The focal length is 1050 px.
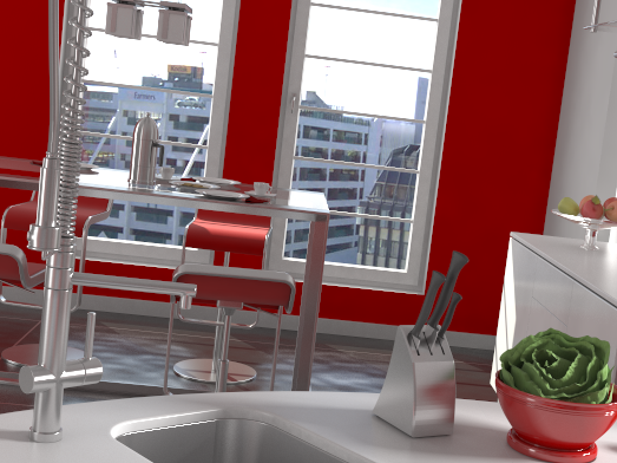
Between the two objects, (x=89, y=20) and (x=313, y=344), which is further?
(x=89, y=20)

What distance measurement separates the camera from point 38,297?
637 centimetres

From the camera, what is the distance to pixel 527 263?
4755 mm

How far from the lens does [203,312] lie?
640 centimetres

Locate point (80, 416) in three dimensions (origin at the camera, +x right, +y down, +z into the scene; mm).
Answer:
(-370, 302, 1742)

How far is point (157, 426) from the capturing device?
178cm

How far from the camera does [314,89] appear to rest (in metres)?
6.37

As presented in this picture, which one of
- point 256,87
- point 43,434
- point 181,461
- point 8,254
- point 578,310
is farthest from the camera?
point 256,87

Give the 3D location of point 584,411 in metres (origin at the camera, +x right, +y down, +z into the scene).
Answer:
(0.45, 0.30, 1.69)

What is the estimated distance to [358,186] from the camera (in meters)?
6.45

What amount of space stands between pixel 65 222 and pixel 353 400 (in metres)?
0.69

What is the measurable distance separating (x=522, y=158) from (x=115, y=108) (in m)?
2.48

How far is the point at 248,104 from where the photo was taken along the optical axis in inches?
246

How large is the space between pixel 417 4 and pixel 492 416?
4.68 metres

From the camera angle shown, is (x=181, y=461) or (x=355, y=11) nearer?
(x=181, y=461)

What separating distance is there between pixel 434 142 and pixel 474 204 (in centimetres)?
46

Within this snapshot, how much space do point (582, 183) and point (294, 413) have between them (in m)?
4.13

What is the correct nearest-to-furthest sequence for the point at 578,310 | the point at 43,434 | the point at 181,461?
the point at 43,434, the point at 181,461, the point at 578,310

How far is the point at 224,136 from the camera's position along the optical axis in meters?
6.40

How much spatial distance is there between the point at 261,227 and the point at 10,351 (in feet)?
4.50

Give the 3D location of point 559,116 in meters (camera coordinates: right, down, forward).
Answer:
(1.53, -0.70, 6.29)

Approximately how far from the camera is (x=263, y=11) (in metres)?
6.18
